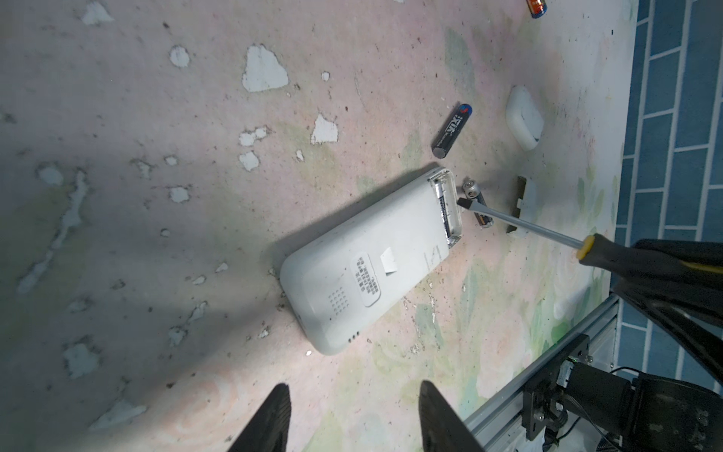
The distance from the camera to point (53, 388) is 0.086 metres.
Point (513, 31) has a depth from the camera of 0.220 metres.
The scene depth at point (127, 63) is 0.089 metres.
Looking at point (105, 177) and point (295, 419), what sits nearer the lens is point (105, 177).
